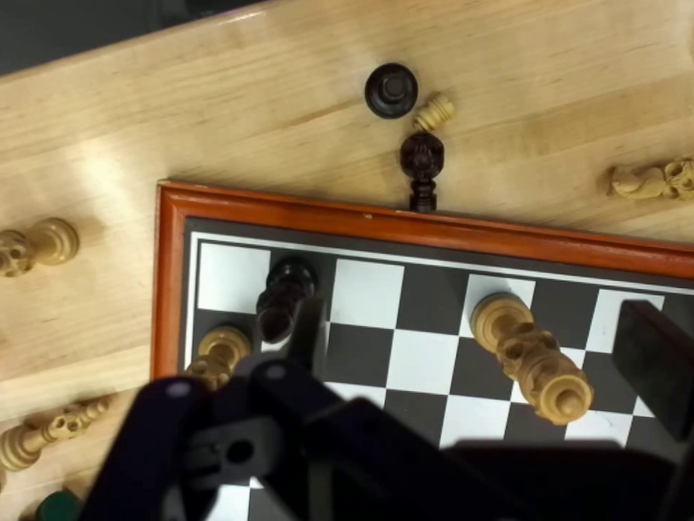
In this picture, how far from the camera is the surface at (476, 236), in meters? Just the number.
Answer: 0.311
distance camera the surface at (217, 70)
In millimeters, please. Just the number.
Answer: 313
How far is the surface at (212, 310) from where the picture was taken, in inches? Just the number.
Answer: 12.8
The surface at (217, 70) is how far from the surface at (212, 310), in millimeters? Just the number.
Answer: 141
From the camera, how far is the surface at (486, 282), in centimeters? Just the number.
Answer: 31.3
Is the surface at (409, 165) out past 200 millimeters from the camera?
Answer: Yes.
